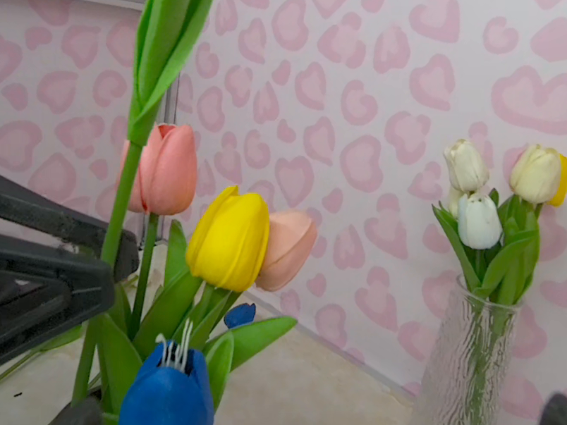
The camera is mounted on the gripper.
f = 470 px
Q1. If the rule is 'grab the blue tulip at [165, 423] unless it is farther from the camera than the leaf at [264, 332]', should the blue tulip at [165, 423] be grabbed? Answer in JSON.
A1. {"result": "yes"}

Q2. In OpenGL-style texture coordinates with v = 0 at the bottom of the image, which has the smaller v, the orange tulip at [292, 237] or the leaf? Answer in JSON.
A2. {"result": "the leaf"}

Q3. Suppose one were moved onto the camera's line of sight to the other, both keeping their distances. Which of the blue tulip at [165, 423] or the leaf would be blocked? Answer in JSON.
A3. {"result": "the leaf"}

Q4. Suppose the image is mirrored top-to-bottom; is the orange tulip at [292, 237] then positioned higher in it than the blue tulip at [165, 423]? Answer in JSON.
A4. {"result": "no"}

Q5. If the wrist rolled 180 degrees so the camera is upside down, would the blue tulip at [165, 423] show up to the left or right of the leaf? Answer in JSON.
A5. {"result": "right"}

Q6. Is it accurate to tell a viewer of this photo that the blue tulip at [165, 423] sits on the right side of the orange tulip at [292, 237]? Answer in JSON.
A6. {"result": "no"}

